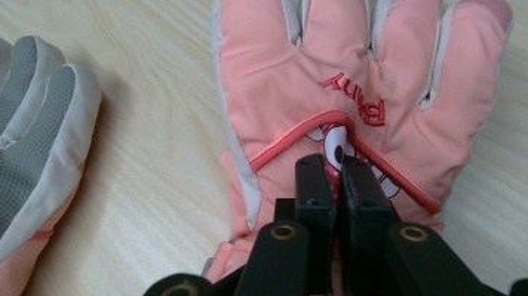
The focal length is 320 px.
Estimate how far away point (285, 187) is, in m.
0.11
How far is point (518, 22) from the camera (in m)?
0.15
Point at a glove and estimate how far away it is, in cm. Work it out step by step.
Location: (384, 82)
Edge pixels: (227, 127), (474, 134)
Size in pixels = √((474 − 227)² + (134 − 127)²) = 247 px
True size ≈ 8.5 cm
Distance = focal length × true size ÷ size in pixels = 320 × 8.5 ÷ 247 = 11.0 cm
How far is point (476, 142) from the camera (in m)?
0.14
